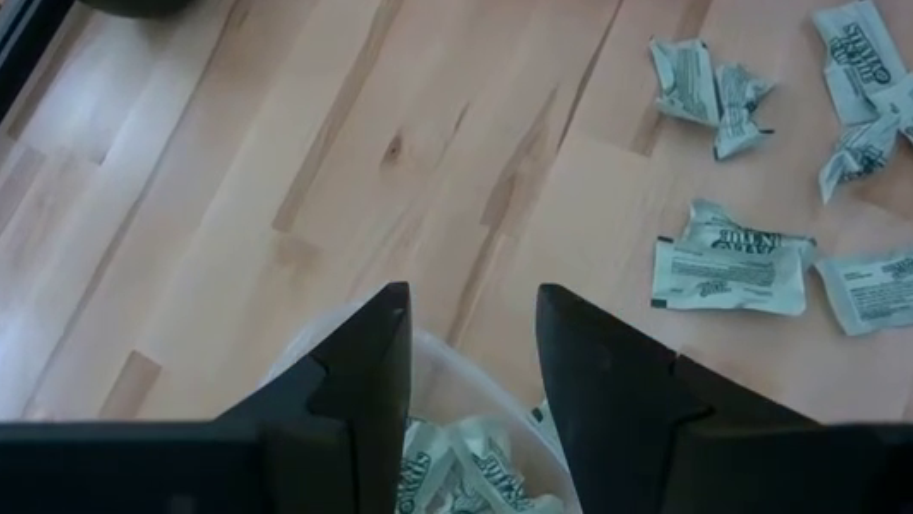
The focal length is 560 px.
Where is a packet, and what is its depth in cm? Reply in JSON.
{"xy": [901, 288], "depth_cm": 23.6}
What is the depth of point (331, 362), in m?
0.072
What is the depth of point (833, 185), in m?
0.250
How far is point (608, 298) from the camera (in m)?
0.264
